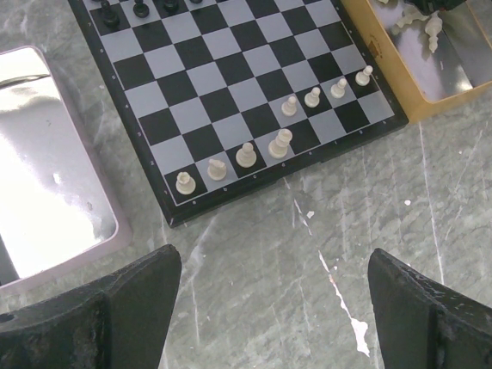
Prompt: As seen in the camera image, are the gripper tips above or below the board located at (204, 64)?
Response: Below

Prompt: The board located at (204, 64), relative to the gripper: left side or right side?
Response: Left

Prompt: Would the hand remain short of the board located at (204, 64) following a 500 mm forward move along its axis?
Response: No

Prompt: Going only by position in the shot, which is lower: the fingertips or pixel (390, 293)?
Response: Pixel (390, 293)

